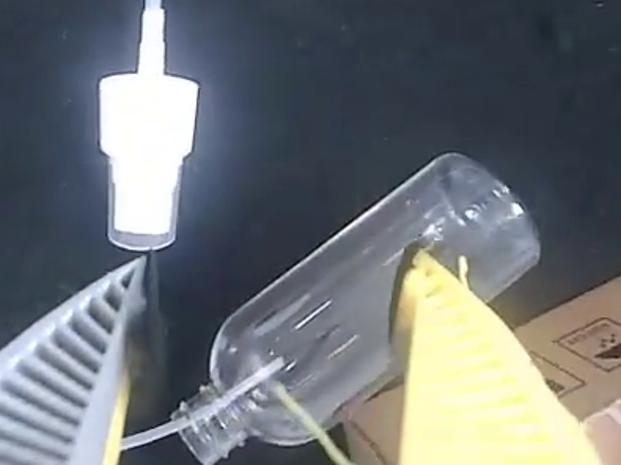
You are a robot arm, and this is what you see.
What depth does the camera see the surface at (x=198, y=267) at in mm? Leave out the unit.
214
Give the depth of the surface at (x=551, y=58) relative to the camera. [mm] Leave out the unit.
249
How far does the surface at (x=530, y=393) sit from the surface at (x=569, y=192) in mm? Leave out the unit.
183
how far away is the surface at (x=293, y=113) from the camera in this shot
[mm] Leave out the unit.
214
